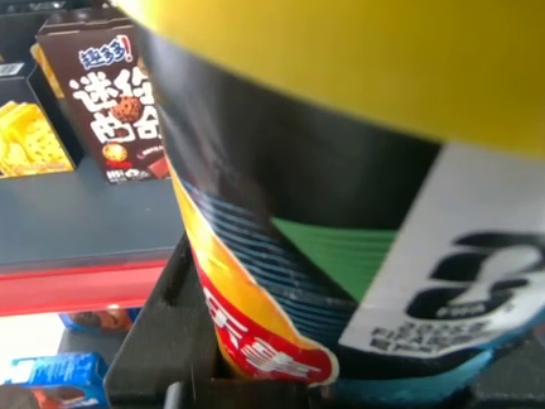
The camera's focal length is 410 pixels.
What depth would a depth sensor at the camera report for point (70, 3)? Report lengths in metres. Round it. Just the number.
0.44
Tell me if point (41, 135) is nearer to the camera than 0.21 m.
Nope
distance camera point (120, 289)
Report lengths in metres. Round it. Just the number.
0.34
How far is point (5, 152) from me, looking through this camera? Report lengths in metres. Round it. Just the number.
0.39
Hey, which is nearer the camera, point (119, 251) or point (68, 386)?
point (119, 251)
